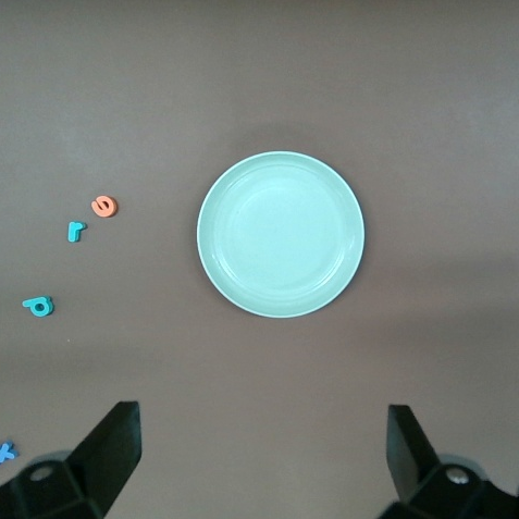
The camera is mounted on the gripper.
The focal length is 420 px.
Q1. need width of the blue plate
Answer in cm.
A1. 19.8 centimeters

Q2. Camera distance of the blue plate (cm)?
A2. 52.2 centimeters

